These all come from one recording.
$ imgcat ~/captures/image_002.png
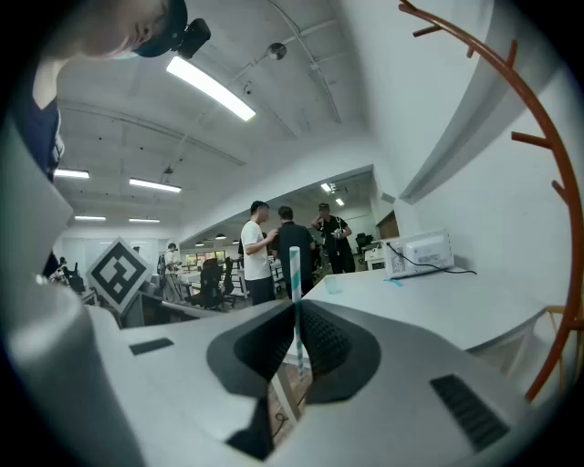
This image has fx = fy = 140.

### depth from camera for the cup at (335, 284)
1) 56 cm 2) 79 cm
2)

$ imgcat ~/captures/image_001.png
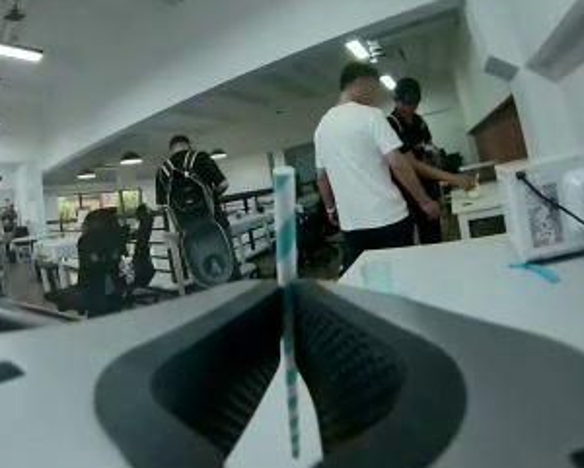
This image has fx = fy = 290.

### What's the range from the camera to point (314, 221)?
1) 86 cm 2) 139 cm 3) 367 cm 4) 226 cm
3)

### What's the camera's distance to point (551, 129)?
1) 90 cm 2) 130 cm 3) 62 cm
2)

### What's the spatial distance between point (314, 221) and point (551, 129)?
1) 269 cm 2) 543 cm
1)

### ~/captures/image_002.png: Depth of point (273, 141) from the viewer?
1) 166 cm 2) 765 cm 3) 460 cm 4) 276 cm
4)

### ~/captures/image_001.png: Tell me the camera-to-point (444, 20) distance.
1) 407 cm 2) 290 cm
2)

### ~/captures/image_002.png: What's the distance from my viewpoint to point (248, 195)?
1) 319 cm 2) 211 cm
1)

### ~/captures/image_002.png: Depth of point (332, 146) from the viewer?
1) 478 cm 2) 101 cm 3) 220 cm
3)

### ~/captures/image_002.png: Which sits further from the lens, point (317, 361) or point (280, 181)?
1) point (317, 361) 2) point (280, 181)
2)

